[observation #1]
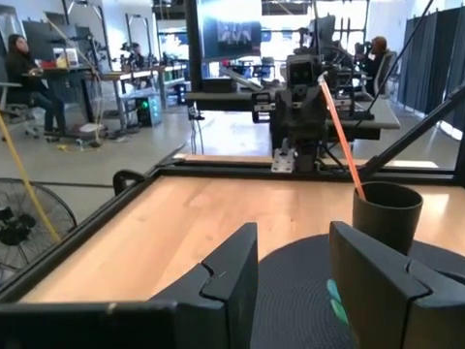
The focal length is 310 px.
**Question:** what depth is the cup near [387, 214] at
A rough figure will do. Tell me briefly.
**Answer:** Looks like 32 centimeters.

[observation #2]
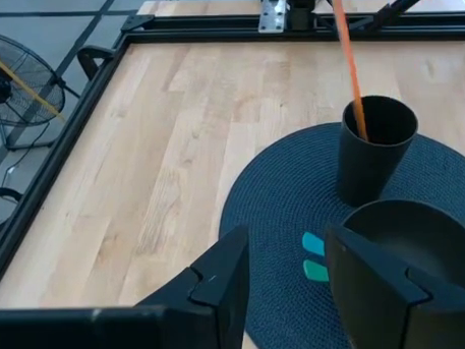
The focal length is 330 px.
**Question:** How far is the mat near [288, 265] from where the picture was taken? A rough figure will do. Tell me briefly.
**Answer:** I'd say 39 centimeters.

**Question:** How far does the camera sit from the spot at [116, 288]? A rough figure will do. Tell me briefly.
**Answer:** I'd estimate 40 centimeters.

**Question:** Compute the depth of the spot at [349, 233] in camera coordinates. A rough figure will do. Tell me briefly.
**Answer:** Estimated at 9 centimeters.

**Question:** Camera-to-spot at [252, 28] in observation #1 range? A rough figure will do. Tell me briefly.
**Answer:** Roughly 148 centimeters from the viewpoint.

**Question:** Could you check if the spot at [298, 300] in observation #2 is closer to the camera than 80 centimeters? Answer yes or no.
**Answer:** Yes

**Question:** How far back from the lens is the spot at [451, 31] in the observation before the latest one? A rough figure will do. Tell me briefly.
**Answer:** Close to 407 centimeters.

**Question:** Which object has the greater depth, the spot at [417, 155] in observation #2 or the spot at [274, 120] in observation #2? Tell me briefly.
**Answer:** It's the spot at [274, 120] in observation #2.

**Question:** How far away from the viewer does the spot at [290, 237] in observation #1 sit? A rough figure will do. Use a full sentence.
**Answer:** The camera is 52 centimeters from the spot at [290, 237] in observation #1.

